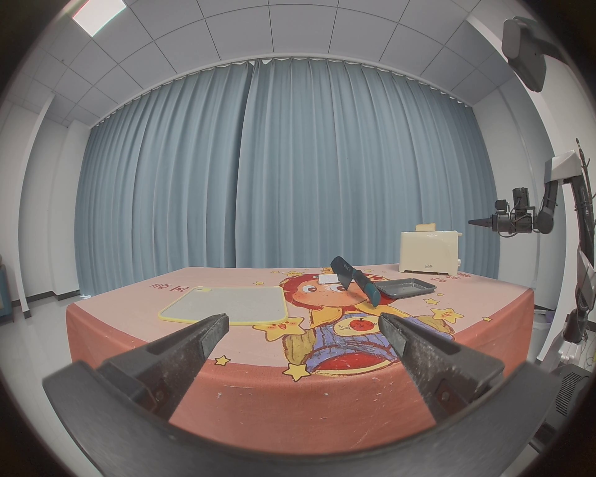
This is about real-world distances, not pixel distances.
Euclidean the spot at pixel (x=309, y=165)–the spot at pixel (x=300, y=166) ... 7 cm
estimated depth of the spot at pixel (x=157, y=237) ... 119 cm
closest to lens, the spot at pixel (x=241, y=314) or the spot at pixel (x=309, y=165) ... the spot at pixel (x=241, y=314)
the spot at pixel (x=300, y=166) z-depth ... 120 cm
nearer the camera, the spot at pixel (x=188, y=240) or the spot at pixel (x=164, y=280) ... the spot at pixel (x=164, y=280)
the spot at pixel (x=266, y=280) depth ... 52 cm
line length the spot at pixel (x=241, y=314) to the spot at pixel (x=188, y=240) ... 123 cm
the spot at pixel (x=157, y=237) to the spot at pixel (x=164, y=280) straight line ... 111 cm
